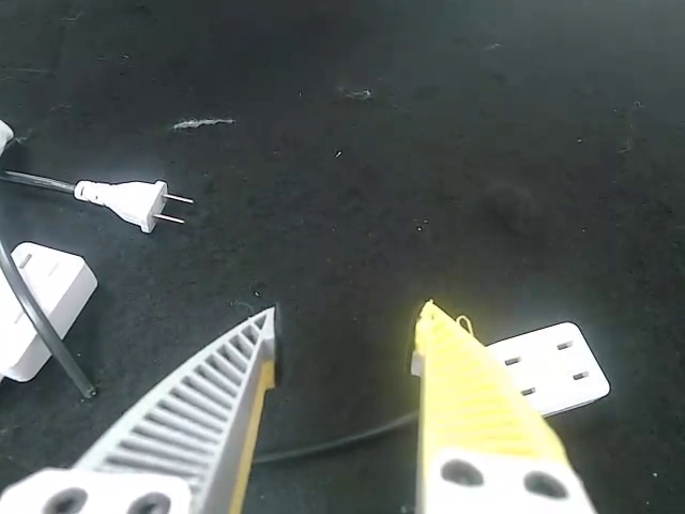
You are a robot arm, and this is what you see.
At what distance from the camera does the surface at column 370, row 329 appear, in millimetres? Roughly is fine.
approximately 207mm
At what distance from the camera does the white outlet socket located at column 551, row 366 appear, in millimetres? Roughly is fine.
approximately 181mm
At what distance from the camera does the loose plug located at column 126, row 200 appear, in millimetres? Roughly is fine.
approximately 225mm
